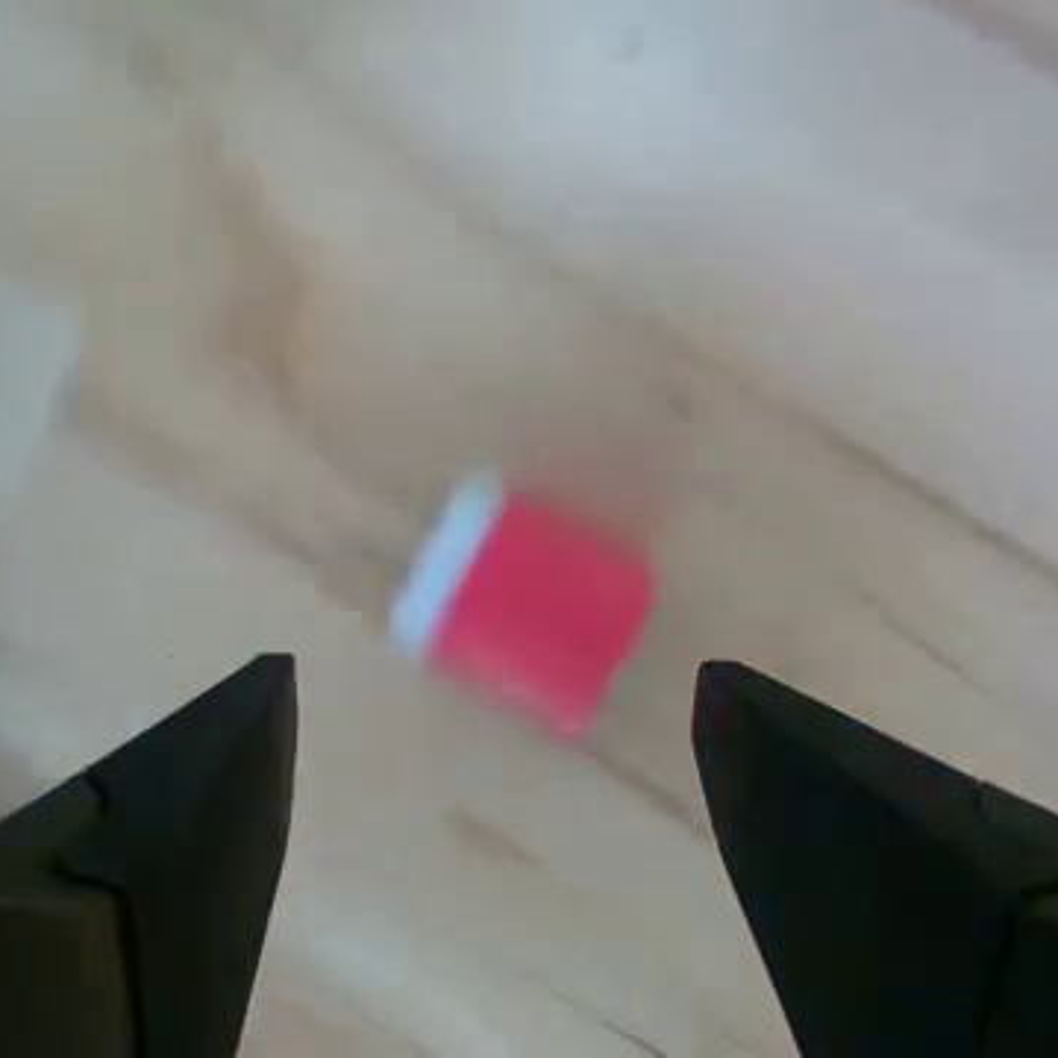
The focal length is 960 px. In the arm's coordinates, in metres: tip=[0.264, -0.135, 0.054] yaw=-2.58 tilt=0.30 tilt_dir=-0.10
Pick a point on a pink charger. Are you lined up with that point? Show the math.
Pink charger: at (521, 603)
Spot straight below the gripper: (535, 617)
Gap right in the image ≈ -0.003 m
Gap up in the image ≈ 0.002 m
Image right, in the arm's axes = (cos(yaw), sin(yaw)) = (cos(-2.58), sin(-2.58)) = (-0.846, -0.533)
Image up, in the arm's axes = (-sin(yaw), cos(yaw)) = (0.533, -0.846)
Move = gap right · image right + gap up · image up = -0.003 · (-0.846, -0.533) + 0.002 · (0.533, -0.846) = (0.004, 0.000) m
Goal = tip + move = (0.264, -0.135) + (0.004, 0.000) = (0.268, -0.135) m
Length of the move = √(0.004² + 0.000²) = 0.004 m
Lined up (within 0.02 m)? 0.004 < 0.02, so yes
